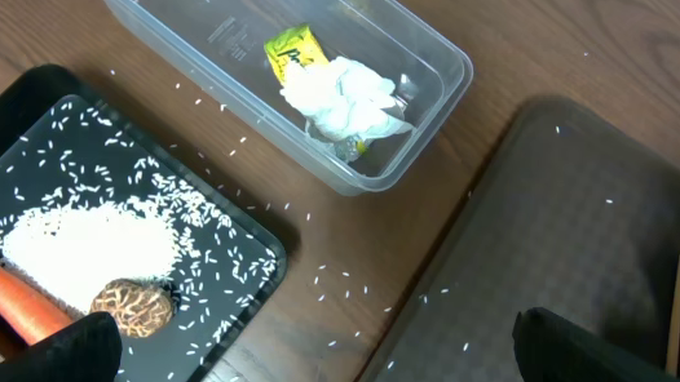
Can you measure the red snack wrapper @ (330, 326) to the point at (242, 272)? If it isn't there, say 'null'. null
Compute the depth of the point at (625, 307) in camera coordinates. 389 mm
Depth of the box @ (400, 163) from the viewer? If it isn't there, say 'null'. 299 mm
Locate a black tray with one point. If it isn't there, say 'null'. (160, 156)
Give a pixel on a yellow-green wrapper, and its distance along the optical axis in millimeters. If it isn't there, say 'null'. (294, 47), 367 mm
